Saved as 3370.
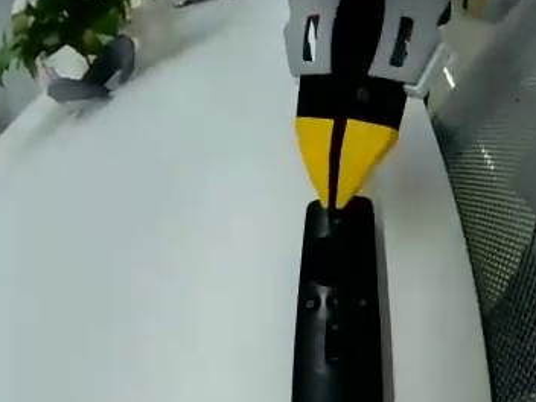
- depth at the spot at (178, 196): 0.242 m
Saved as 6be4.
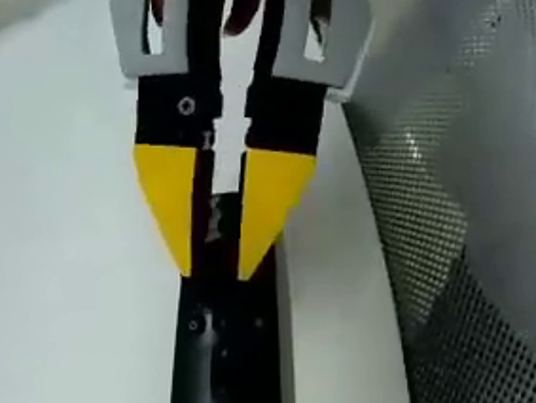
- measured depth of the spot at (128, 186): 0.213 m
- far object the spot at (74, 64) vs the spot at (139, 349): the spot at (74, 64)
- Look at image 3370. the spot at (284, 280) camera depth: 0.171 m
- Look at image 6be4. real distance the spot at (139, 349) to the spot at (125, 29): 0.122 m
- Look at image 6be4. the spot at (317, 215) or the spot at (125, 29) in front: the spot at (125, 29)
